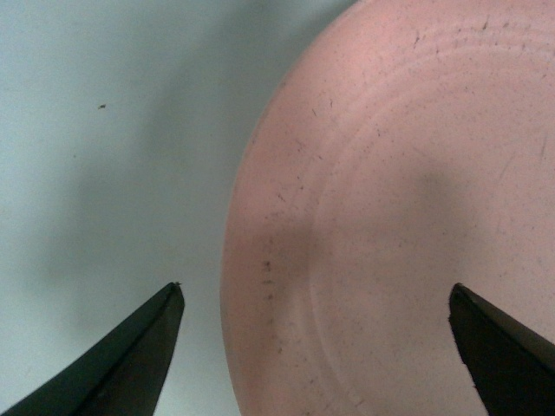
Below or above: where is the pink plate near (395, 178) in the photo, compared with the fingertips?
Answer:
The pink plate near (395, 178) appears above the fingertips in the photo.
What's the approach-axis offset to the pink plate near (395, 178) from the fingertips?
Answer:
Estimated 4.7 cm.
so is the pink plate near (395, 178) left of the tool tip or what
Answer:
No.
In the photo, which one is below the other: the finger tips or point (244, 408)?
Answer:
In the photo, point (244, 408) is below the finger tips.
